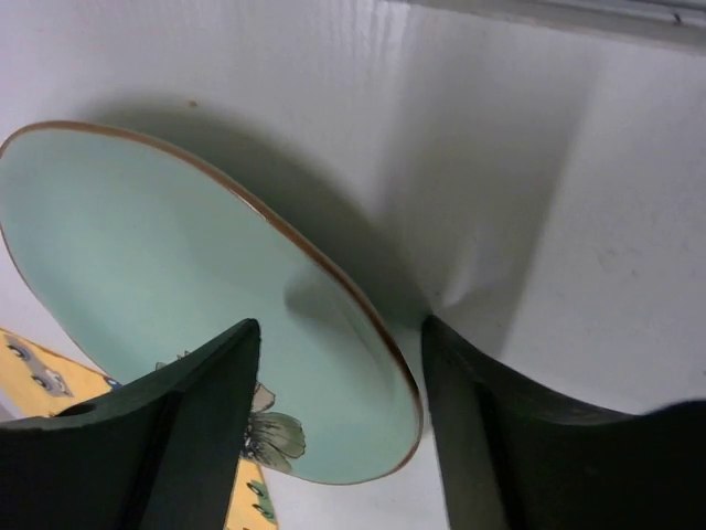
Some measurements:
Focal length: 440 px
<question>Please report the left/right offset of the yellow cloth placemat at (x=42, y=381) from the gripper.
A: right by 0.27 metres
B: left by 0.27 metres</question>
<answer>B</answer>
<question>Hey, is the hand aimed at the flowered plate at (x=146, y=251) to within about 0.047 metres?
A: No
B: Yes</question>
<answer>A</answer>
